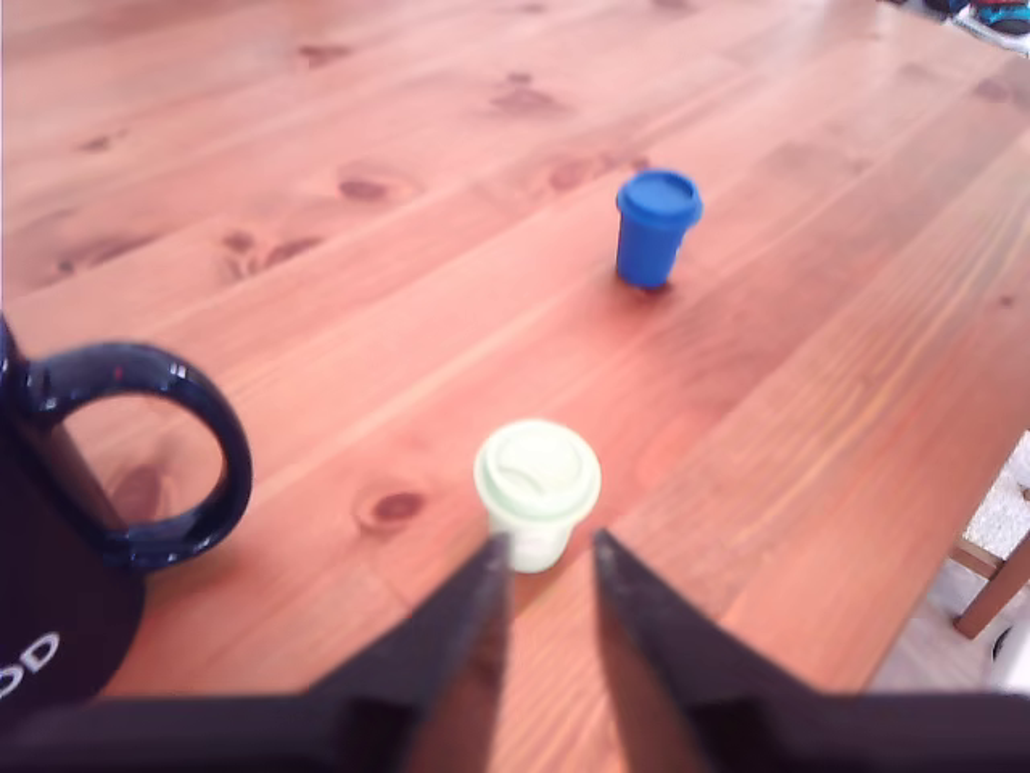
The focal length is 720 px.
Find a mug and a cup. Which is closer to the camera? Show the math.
Mug: pixel (73, 562), depth ≈ 17.5 cm
Cup: pixel (535, 471), depth ≈ 20.6 cm
Compare the depths: 17.5 < 20.6
Closer to the camera: mug
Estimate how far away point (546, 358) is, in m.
0.296
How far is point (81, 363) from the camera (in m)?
0.162
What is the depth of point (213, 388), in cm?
18.5
